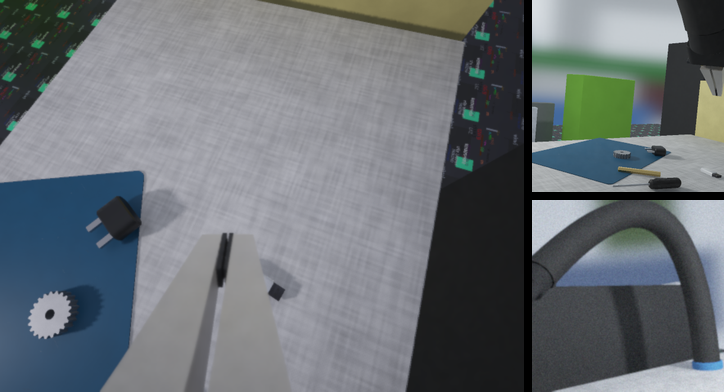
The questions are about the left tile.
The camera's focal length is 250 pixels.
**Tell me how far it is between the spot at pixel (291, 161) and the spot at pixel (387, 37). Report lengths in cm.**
22.4 centimeters

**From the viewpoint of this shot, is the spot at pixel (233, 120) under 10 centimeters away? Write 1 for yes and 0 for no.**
0

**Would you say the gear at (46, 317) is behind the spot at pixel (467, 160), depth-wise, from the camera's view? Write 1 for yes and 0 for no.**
0

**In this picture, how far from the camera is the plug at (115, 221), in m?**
0.238 meters

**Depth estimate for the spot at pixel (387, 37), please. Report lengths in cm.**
33.4 centimeters

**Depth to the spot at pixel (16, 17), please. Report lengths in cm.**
143.9 centimeters

